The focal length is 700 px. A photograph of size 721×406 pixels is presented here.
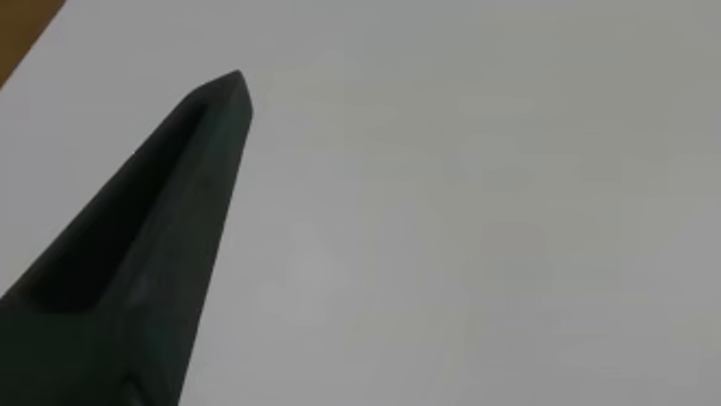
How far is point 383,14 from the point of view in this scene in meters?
0.386

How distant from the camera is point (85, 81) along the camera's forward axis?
0.379 metres

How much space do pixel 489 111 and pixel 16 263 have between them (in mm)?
207

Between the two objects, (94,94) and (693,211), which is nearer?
(693,211)

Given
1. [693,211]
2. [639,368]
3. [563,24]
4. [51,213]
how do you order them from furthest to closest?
1. [563,24]
2. [51,213]
3. [693,211]
4. [639,368]

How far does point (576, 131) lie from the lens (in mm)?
307

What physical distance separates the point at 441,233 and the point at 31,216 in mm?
174

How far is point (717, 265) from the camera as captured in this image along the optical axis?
251 mm

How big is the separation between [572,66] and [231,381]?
212mm

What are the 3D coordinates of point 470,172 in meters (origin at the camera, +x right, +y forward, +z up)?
(0.048, 0.300, 0.013)

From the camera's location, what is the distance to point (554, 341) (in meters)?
0.244

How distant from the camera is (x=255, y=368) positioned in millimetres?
257

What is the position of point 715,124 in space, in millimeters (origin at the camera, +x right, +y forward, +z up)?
(161, 297, 35)

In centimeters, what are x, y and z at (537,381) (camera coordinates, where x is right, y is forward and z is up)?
(6.0, 23.5, -5.9)

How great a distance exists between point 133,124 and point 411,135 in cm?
13.4

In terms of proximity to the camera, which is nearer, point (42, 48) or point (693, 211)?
point (693, 211)

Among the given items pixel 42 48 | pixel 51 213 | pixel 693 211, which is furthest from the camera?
pixel 42 48

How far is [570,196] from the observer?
0.930 ft

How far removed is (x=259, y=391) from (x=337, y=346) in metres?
0.029

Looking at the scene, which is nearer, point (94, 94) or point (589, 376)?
point (589, 376)

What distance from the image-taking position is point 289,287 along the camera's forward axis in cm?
27.6

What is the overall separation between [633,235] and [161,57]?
0.846 feet

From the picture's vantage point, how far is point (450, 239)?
279 millimetres
